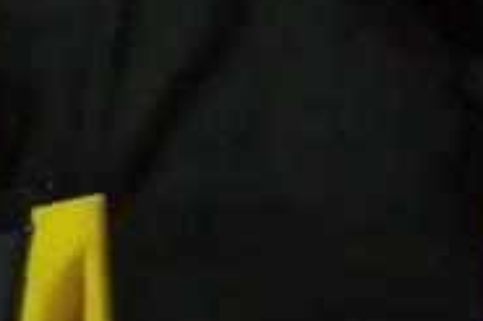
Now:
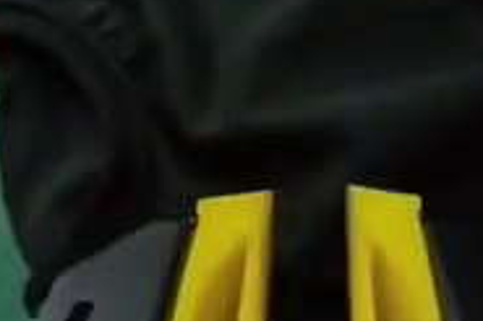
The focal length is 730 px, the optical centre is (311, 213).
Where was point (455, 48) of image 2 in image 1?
[382, 56]
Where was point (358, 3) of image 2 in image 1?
out of view
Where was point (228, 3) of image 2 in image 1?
out of view
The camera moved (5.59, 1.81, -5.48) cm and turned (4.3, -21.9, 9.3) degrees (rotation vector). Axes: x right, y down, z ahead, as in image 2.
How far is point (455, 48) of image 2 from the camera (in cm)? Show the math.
Match in image 1: (382, 56)
Lens distortion: small
Without the rotation = (382, 56) rotated by (-4.3, 21.9, -9.3) degrees = (659, 64)
Disparity in x = 659 − 455 = 204 px
Pixels from centre = 659 − 311 = 348 px
Depth = (focal length × move right − pixels from centre × move ahead) ÷ disparity = (730 × 5.59 − 348 × (-5.48)) ÷ 204 = (4080.7 − (-1907.04)) ÷ 204 = 5987.74 ÷ 204 = 29.4 cm
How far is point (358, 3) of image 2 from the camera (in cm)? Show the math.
Match in image 1: out of view, so can't triangulate
Depth ≈ 31.8 cm
